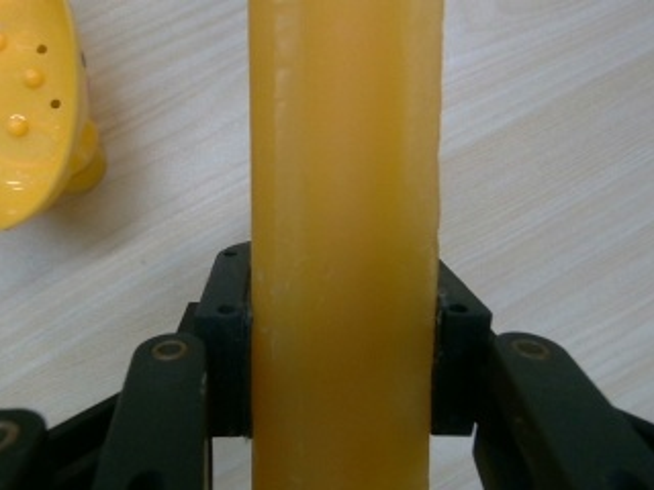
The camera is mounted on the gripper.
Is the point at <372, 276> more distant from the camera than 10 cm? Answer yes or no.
No.

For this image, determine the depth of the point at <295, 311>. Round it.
Approx. 7 cm.

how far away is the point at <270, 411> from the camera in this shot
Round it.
Approx. 8 cm.

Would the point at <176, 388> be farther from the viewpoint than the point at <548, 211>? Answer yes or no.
No.

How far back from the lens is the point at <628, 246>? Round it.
Approx. 25 cm.

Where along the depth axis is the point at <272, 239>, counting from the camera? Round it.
Approx. 7 cm.

